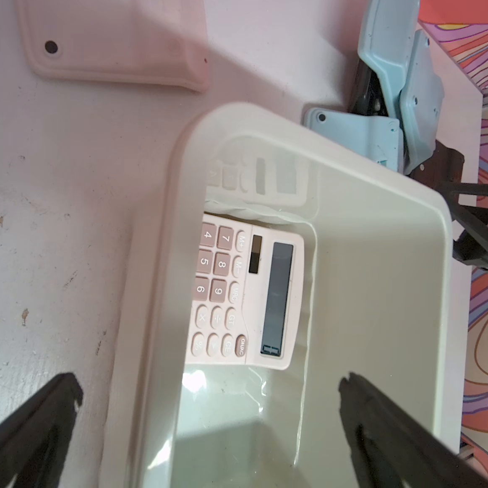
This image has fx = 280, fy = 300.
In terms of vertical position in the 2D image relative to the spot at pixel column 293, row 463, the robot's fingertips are further up.
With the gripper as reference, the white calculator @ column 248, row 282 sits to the right.
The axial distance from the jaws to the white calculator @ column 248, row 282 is 133 mm.
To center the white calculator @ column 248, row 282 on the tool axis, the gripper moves 35 mm to the right and 56 mm down.
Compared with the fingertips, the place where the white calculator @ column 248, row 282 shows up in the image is higher.
